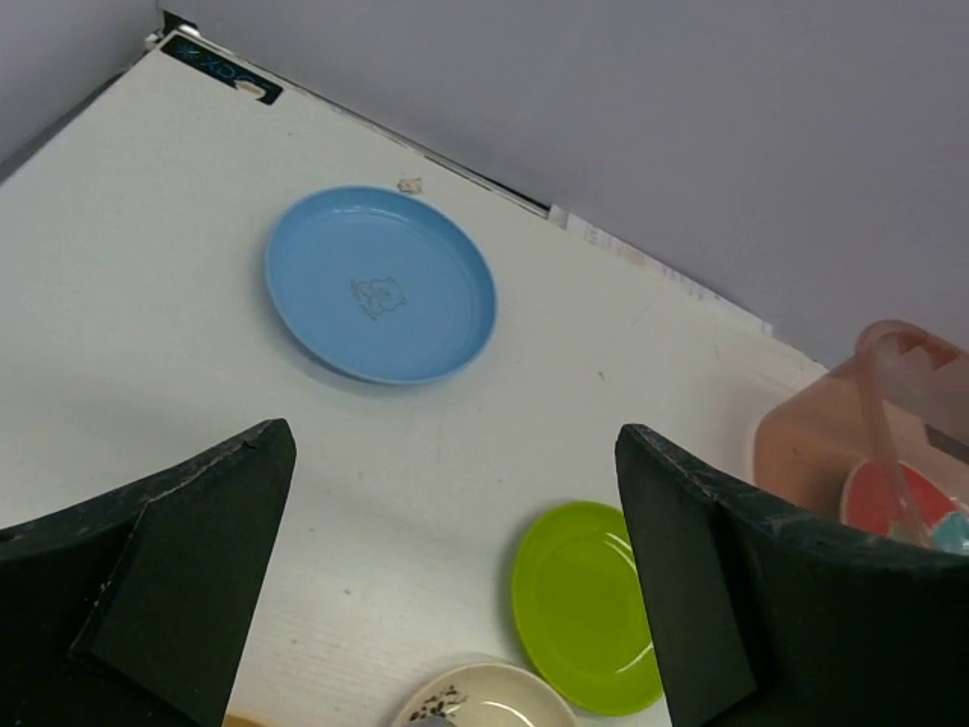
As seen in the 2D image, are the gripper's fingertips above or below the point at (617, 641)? Above.
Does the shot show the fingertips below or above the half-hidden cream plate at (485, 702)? Above.
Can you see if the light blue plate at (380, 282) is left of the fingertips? Yes.
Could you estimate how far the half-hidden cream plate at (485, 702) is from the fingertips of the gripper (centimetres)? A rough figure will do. 31 centimetres.
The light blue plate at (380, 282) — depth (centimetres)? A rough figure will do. 52 centimetres.
